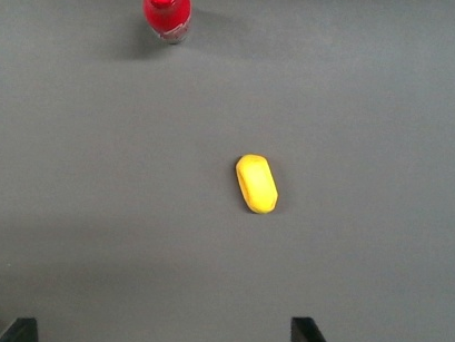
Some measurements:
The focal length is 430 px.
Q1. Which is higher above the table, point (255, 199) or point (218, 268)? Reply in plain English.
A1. Of point (255, 199) and point (218, 268), point (255, 199) is higher.

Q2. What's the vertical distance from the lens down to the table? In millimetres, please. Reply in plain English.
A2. The lens's height over the table is 597 mm.

